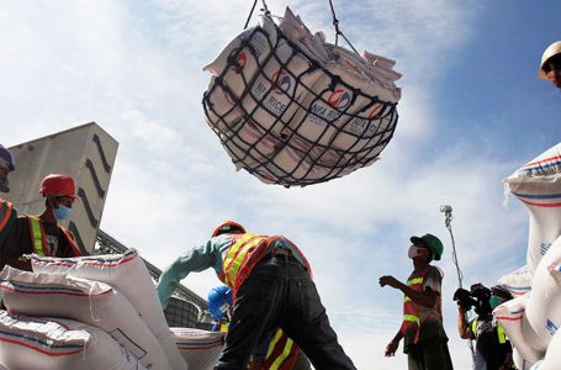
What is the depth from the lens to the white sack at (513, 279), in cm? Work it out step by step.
Edges: (499, 285), (529, 270)
True span parallel to the image plane ≈ 13.5 cm
Span in pixels = sqrt((529 - 499)^2 + (285 - 270)^2) = 34 px
Focal length ≈ 590 px
Distance from the camera = focal length * true span / span in pixels = 590 * 13.5 / 34 = 234.3 cm
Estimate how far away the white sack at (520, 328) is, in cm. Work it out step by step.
Edges: (508, 301), (537, 361)
True span parallel to the image plane ≈ 23.4 cm
Span in pixels = sqrt((537 - 508)^2 + (361 - 301)^2) = 67 px
Distance from the camera = focal length * true span / span in pixels = 590 * 23.4 / 67 = 206.1 cm
